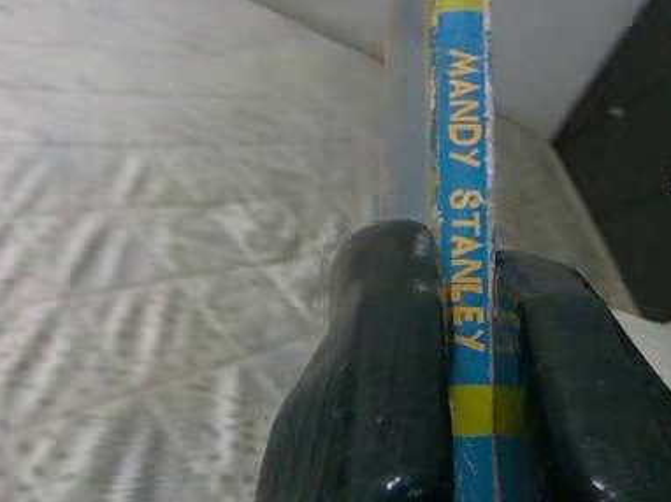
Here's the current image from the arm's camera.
depth check: the point at x=151, y=292 beyond the point at x=204, y=488? True or false? true
Estimate the distance from the camera to the point at x=137, y=186. In mm, please. approx. 717 millimetres
Depth-wise, the point at x=401, y=327 or the point at x=137, y=190: which comes first? the point at x=401, y=327
Distance of the point at x=248, y=360 from the lens (mm)? approx. 607 millimetres
what depth is the point at x=185, y=316 at
In mm, please. approx. 613 millimetres
